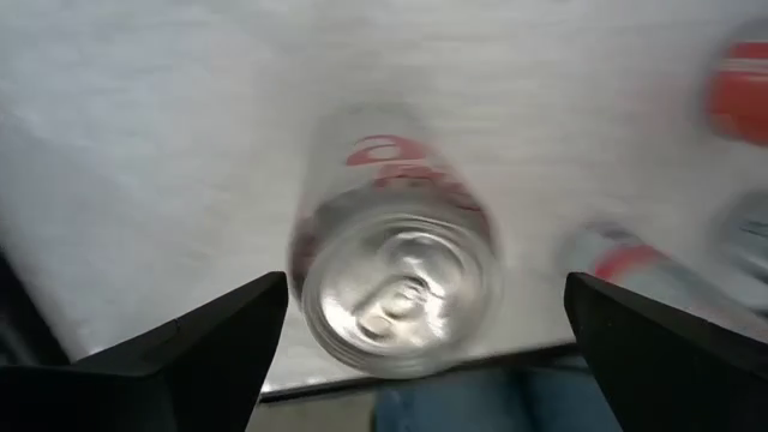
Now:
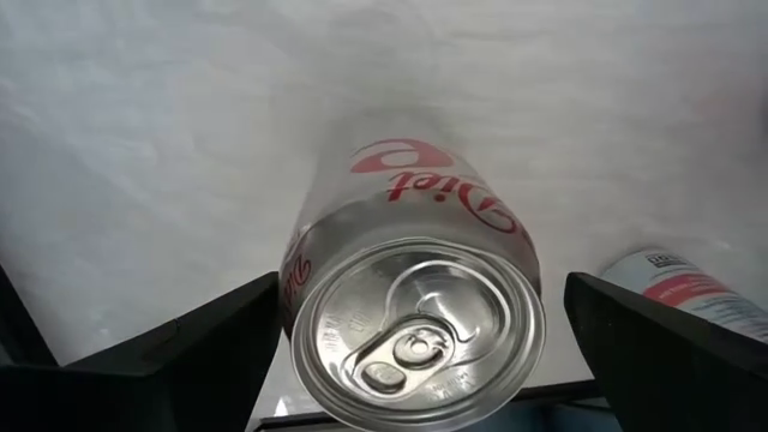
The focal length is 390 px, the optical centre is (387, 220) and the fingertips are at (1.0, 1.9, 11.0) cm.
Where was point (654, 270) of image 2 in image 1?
[606, 241]
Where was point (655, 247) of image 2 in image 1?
[608, 222]
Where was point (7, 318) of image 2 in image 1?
[14, 308]
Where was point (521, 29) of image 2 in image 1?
[486, 31]
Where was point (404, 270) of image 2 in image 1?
[388, 241]
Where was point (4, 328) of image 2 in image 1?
[11, 317]
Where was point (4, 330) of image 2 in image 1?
[11, 319]
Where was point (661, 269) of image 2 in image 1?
[612, 240]
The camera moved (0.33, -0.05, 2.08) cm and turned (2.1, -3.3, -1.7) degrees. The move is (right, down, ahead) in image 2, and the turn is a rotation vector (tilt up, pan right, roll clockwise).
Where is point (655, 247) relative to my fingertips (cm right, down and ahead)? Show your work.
Same point in image 1: (608, 222)
Lens distortion: small, but the point shifts too little to triangulate reliably
Depth: about 22.4 cm
Right of the camera: about 15.6 cm
Down from the camera: about 1.6 cm
From the fingertips = (right, down, depth) - fingertips = (15.6, 1.6, 22.4) - (1.0, 1.9, 11.0) = (14.6, -0.3, 11.4) cm
Is that point where the fingertips would close? no
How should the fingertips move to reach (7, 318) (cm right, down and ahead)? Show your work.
Same point in image 1: (14, 308)
Lens distortion: small
Corrected for the turn = (14, 308) rotated by (-2.1, 3.3, 1.7) degrees = (50, 308)
Disparity in x = 50 - 7 = 43 px
Pixels from centre = 50 - 387 = -337 px
Depth = (focal length * move right - pixels from centre * move ahead) / disparity = (390 * 0.33 - (-337) * 2.08) / 43 = (128.7 - (-700.96)) / 43 = 829.66 / 43 = 19.3 cm
Right of the camera: about -19.0 cm
Down from the camera: about 4.9 cm
From the fingertips = (right, down, depth) - fingertips = (-19.0, 4.9, 19.3) - (1.0, 1.9, 11.0) = (-20.0, 3.0, 8.3) cm
Is that point where the fingertips would close? no
